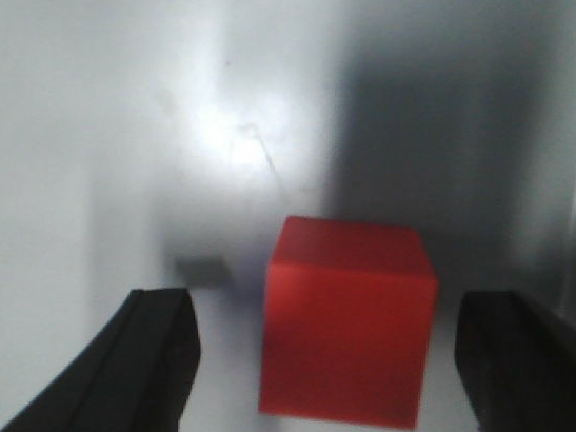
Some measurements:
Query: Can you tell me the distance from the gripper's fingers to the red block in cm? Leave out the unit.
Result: 1.8
